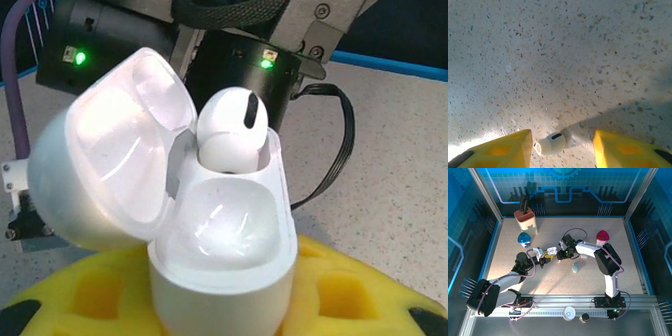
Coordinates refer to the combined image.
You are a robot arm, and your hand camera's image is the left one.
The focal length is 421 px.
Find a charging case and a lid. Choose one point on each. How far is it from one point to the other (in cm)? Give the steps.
Charging case: at (223, 257), depth ≈ 5.6 cm
Lid: at (115, 150), depth ≈ 6.0 cm
Difference across the image ≈ 2.1 cm
Depth difference = 6.0 - 5.6 = 0.4 cm
Distance = √(difference across the image² + depth difference²) = √(2.1² + 0.4²) = 2.1 cm
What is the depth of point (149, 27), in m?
0.183
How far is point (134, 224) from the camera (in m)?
0.055
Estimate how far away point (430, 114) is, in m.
0.540
